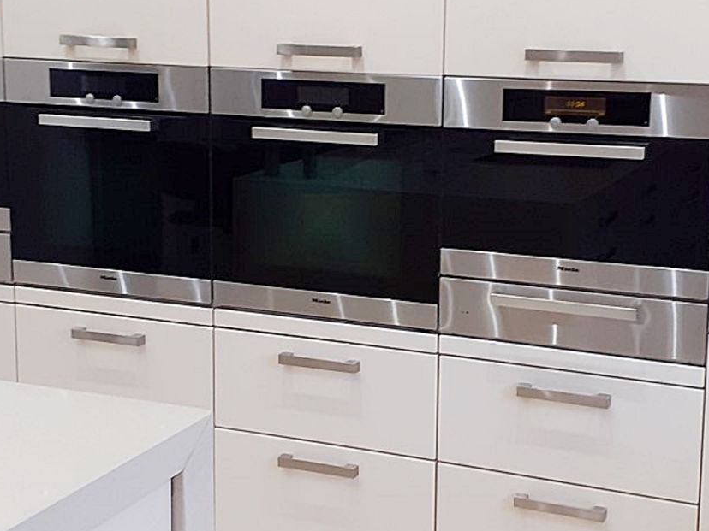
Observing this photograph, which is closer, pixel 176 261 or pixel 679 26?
pixel 679 26

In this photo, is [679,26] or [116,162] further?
[116,162]

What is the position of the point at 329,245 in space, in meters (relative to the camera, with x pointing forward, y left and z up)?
(2.95, 0.06, 0.05)

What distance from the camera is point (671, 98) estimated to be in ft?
8.37

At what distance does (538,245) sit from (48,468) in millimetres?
1436

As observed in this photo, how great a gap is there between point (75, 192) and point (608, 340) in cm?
137

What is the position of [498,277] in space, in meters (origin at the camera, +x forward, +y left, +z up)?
(2.79, -0.32, -0.03)

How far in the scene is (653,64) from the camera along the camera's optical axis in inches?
100

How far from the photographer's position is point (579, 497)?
2788 millimetres

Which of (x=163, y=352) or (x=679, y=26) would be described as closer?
(x=679, y=26)

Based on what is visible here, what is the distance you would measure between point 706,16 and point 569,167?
0.41 m

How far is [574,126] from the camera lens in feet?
8.66

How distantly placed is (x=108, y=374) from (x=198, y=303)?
1.08 ft

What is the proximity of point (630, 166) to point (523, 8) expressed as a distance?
0.40 meters

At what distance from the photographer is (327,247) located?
2.95 meters

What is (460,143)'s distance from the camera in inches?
109

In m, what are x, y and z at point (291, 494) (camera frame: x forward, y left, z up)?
(3.08, 0.15, -0.56)

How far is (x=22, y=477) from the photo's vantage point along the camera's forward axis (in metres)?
1.53

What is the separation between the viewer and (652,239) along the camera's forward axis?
2628 mm

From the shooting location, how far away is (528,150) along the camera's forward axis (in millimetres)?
2677

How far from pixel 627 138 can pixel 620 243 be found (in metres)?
0.22
